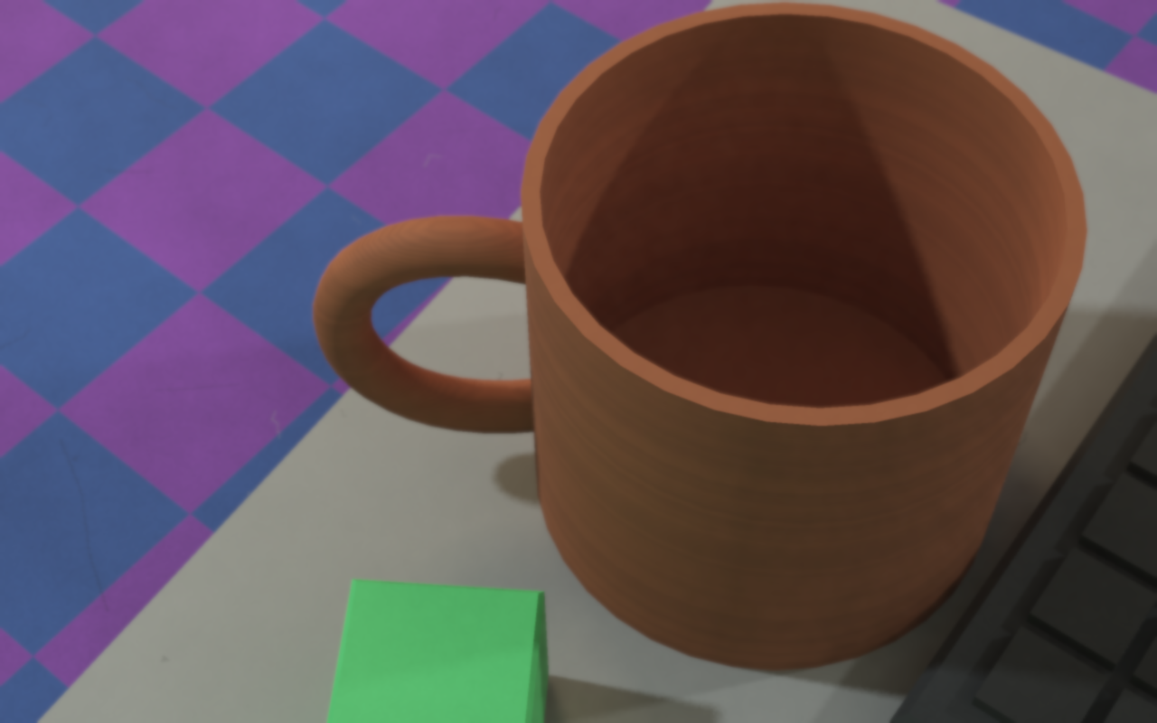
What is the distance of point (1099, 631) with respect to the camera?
11.08 inches

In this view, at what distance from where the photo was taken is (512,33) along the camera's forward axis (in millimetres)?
394

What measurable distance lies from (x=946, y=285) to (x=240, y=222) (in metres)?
0.149

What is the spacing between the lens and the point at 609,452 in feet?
0.857

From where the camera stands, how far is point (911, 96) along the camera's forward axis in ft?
0.949

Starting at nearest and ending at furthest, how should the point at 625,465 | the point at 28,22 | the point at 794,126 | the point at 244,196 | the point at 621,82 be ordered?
the point at 625,465, the point at 621,82, the point at 794,126, the point at 244,196, the point at 28,22

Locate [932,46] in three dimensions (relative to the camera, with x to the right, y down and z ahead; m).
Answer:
(0.059, -0.052, 0.279)

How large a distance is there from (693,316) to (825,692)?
0.083m

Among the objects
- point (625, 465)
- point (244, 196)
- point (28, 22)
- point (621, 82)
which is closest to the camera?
point (625, 465)

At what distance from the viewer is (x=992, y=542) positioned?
31.1cm

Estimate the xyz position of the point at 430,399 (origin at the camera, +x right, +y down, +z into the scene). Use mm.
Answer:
(-26, 7, 301)

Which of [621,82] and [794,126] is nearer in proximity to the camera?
[621,82]

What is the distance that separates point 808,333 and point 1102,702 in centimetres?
9.4

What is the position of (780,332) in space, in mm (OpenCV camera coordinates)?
(40, -6, 335)

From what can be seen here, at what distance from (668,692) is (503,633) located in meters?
0.042

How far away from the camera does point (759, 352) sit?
0.332m

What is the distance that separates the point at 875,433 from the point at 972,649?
0.213ft

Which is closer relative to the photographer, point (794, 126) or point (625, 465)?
point (625, 465)

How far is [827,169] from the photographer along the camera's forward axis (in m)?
0.312

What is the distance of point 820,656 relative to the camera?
0.293 m

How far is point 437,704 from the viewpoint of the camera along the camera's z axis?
259 millimetres

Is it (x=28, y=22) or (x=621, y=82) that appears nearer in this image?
(x=621, y=82)

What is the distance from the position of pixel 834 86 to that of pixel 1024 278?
1.87 inches
